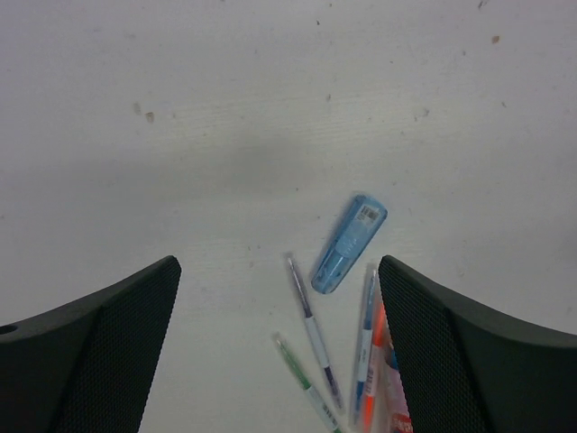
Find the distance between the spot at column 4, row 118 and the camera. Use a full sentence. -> The camera is separated from the spot at column 4, row 118 by 25.3 centimetres.
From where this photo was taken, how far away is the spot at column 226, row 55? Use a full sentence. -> The spot at column 226, row 55 lies at roughly 24.6 centimetres from the camera.
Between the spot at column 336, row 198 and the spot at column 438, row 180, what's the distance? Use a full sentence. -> The direct distance between the spot at column 336, row 198 and the spot at column 438, row 180 works out to 7.9 centimetres.
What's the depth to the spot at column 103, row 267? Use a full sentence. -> The camera sees the spot at column 103, row 267 at a depth of 27.8 centimetres.
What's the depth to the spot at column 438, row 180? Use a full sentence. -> Measured from the camera, the spot at column 438, row 180 is 26.8 centimetres away.
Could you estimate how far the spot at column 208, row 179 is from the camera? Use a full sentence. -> Judging by eye, the spot at column 208, row 179 is 26.5 centimetres from the camera.
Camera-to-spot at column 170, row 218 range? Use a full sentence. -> Relative to the camera, the spot at column 170, row 218 sits at a depth of 27.1 centimetres.
